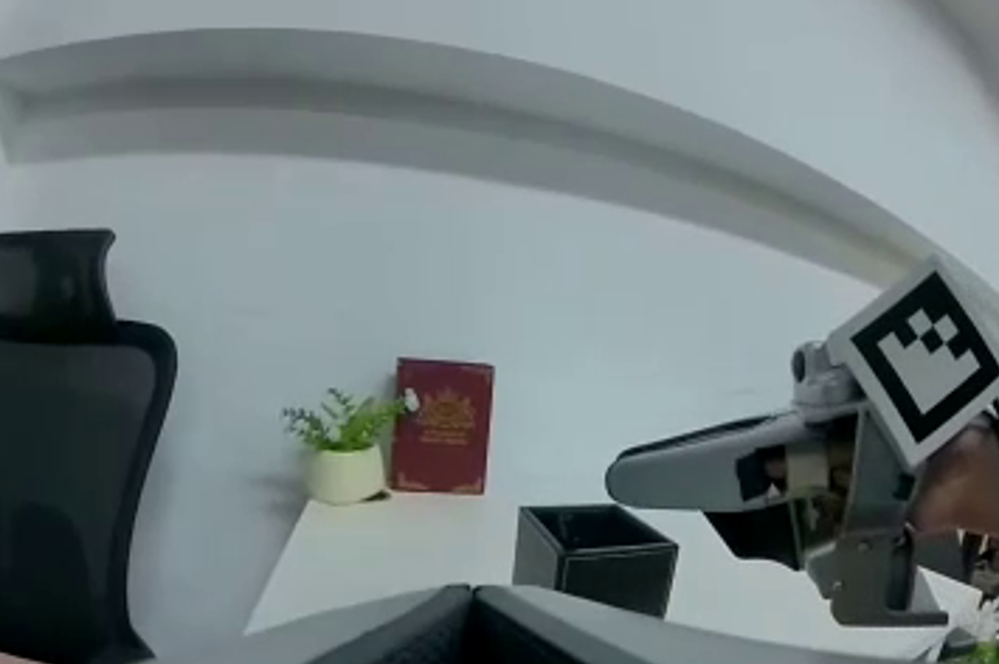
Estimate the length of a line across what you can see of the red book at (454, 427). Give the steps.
True size ≈ 14.7 cm
Edge pixels: (397, 424), (487, 429)
Apparent size = sqrt((487 - 397)^2 + (429 - 424)^2) = 90 px
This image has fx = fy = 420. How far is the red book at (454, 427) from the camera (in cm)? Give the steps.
Depth = focal length * true size / apparent size = 420 * 14.7 / 90 = 68.6 cm
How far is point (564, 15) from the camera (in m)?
0.602
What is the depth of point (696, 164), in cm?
83.3
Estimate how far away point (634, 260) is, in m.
0.810
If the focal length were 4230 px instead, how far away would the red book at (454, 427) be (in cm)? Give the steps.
Depth = focal length * true size / apparent size = 4230 * 14.7 / 90 = 690.9 cm
